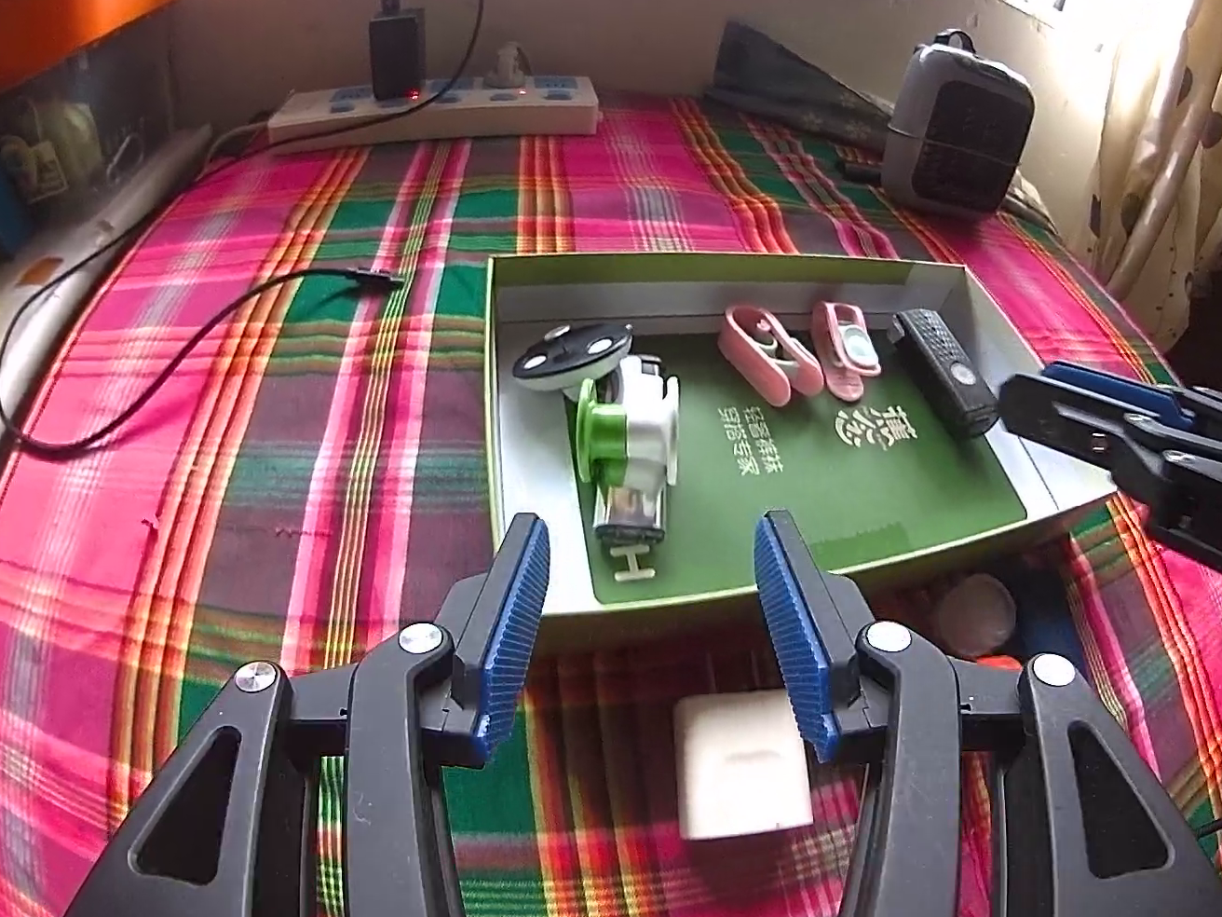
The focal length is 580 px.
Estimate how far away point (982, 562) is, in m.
0.179
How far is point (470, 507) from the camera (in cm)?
18.1
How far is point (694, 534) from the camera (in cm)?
18.4
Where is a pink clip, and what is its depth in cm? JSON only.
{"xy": [754, 340], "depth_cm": 24.1}
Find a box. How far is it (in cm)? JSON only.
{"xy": [889, 500], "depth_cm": 20.5}
